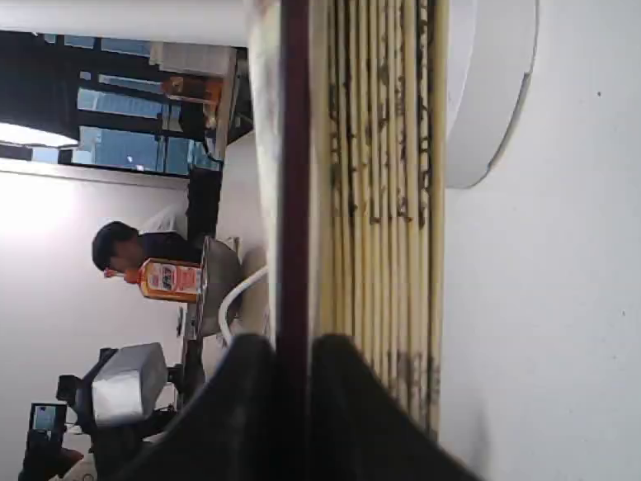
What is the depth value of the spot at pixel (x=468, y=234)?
roughly 41.8 cm

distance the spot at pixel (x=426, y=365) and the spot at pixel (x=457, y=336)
roughly 29.1 cm

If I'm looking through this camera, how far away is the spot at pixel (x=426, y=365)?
roughly 13.9 cm

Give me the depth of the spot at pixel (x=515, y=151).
roughly 37.2 cm

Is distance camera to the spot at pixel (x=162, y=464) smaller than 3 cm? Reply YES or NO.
NO

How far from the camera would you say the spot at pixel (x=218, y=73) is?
roughly 248.6 cm

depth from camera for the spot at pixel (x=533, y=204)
roughly 35.0 cm

